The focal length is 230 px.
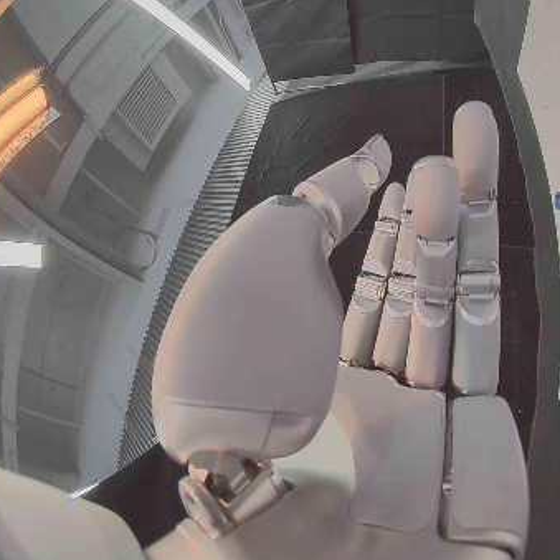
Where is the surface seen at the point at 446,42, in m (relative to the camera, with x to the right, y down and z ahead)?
(0.766, -0.910, 0.613)

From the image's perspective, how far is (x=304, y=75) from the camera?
1104 millimetres

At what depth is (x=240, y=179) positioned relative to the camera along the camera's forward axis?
4.037 ft

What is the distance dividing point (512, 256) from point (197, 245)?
57.27 inches

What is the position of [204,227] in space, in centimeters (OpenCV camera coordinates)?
(-45.1, -23.6, 128.7)

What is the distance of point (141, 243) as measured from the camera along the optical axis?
5.153 feet

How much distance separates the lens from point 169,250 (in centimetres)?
140.9

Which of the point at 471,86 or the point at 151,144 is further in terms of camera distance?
the point at 151,144

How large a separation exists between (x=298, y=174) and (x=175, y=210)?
0.990 meters

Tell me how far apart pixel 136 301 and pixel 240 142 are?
43.93 inches

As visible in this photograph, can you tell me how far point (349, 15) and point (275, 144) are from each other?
27.00 inches

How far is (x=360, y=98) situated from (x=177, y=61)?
179.0cm

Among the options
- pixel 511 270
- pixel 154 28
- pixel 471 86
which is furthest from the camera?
pixel 154 28

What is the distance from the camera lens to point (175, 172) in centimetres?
168.1

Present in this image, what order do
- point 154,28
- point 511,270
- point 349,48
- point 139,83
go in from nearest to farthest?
point 511,270, point 349,48, point 154,28, point 139,83

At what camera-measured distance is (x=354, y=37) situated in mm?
830

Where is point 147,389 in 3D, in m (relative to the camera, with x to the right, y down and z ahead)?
(-0.772, 0.514, 1.177)

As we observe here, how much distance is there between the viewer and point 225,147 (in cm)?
145.1

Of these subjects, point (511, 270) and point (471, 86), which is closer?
point (511, 270)

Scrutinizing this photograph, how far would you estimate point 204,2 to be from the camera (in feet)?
4.388

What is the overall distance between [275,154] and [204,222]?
1.728ft

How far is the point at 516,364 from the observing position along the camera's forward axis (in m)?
0.398
